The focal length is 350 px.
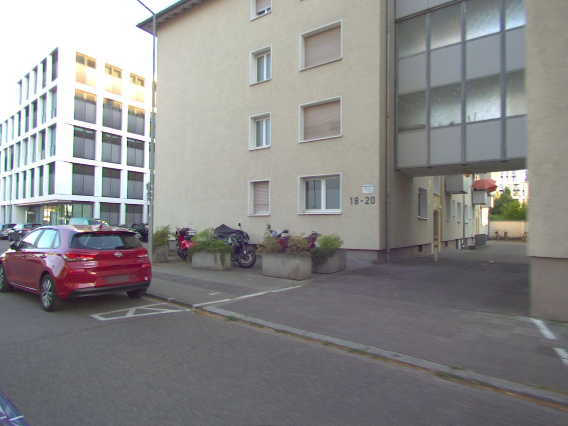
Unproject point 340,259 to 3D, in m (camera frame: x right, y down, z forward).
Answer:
(1.57, 1.25, 9.92)

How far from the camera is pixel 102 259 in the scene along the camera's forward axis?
5.92m

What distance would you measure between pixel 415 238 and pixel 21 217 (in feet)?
141

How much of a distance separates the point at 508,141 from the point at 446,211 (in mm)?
10646

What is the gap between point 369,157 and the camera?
12.2 metres

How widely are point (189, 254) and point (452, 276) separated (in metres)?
8.20

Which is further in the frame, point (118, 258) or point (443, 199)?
point (443, 199)

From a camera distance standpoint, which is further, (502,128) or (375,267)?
(502,128)

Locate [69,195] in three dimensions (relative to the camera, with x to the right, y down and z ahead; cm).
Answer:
(-1967, -161, 3172)

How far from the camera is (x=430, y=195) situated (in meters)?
18.0

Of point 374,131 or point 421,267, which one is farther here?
point 374,131

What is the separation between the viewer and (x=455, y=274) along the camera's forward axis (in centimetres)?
931

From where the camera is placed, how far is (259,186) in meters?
15.1

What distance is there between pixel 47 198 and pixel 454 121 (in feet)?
112

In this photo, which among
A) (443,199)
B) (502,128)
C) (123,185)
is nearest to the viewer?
(502,128)

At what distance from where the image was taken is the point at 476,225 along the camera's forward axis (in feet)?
109

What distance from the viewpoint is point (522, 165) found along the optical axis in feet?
42.5

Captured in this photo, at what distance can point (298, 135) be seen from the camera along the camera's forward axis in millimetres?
13803

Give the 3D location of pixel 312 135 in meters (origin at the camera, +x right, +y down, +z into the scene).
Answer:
(1.12, -2.93, 13.76)

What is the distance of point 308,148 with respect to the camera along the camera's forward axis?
13.5 metres

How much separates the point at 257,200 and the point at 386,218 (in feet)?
18.0

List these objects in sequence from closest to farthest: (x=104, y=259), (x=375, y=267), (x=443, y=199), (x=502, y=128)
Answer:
(x=104, y=259), (x=375, y=267), (x=502, y=128), (x=443, y=199)

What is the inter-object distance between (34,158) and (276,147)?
111 feet
